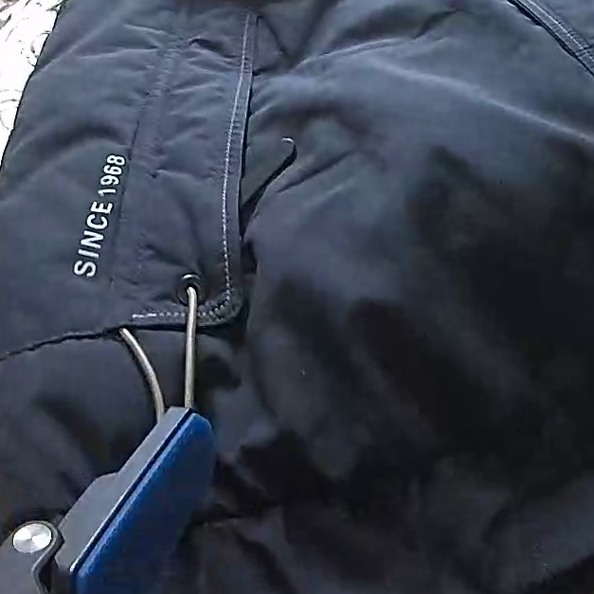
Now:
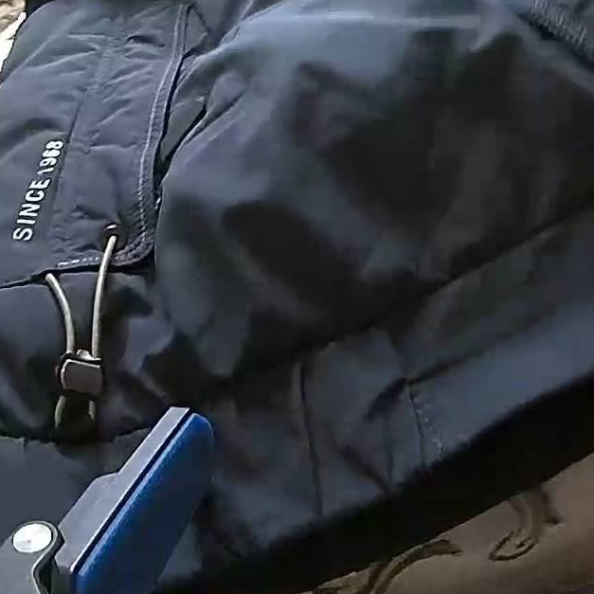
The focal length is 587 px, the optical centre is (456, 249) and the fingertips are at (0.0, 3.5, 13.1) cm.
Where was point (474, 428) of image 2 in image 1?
[574, 556]
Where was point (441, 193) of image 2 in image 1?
[563, 329]
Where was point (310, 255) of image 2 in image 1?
[438, 372]
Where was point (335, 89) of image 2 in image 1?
[467, 187]
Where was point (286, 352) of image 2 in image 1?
[403, 460]
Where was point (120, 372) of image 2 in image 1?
[214, 459]
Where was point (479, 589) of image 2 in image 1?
out of view
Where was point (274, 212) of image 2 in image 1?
[404, 320]
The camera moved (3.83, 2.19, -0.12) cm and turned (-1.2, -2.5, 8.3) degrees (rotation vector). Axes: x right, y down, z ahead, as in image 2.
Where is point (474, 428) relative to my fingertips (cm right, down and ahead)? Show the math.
In image 1: (574, 556)
Lens distortion: too large to triangulate
Depth ~ 11.6 cm
Right of the camera ~ 0.4 cm
Down from the camera ~ 3.7 cm
Offset = (right, down, depth) - fingertips = (0.4, 3.7, 11.6) - (0.0, 3.5, 13.1) = (0.4, 0.2, -1.5) cm
Would the fingertips close on that exact spot? yes
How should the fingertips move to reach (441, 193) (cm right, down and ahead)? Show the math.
In image 1: (563, 329)
Lens distortion: small
With the camera's turn undone = (563, 329) rotated by (1.2, 2.5, -8.3) degrees = (599, 299)
Parallax in x = 599 - 441 = 158 px
Pixels from centre = 599 - 456 = 143 px
Depth = (focal length * move right - pixels from centre * move ahead) / parallax = (587 * 3.83 - 143 * (-0.12)) / 158 = (2248.21 - (-17.16)) / 158 = 2265.37 / 158 = 14.3 cm
Right of the camera = (x - centre x) * depth / focal length = (441 - 456) * 14.3 / 587 = -0.4 cm
Down from the camera = (y - centre y) * depth / focal length = (193 - 249) * 14.3 / 587 = -1.4 cm
Offset = (right, down, depth) - fingertips = (-0.4, -1.4, 14.3) - (0.0, 3.5, 13.1) = (-0.4, -4.9, 1.2) cm
Would the fingertips close on that exact spot? no
